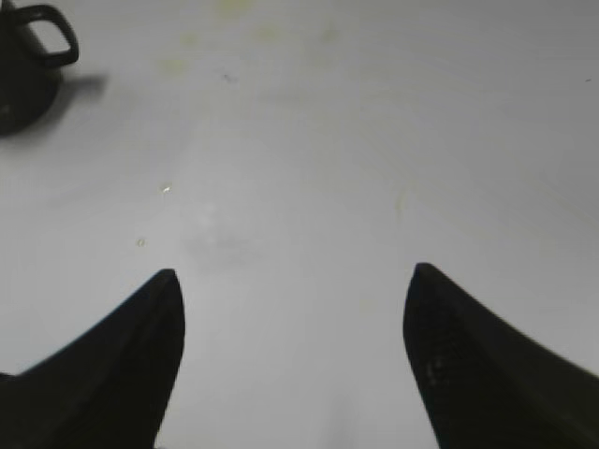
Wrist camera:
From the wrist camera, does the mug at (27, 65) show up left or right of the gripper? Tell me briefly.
Confirmed: left.
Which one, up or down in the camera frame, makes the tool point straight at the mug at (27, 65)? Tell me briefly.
Up, as the camera sees it.
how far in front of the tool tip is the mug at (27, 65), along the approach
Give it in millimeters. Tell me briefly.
272 millimetres along the approach axis.
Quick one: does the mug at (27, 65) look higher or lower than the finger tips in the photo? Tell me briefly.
The mug at (27, 65) is higher in the photo.
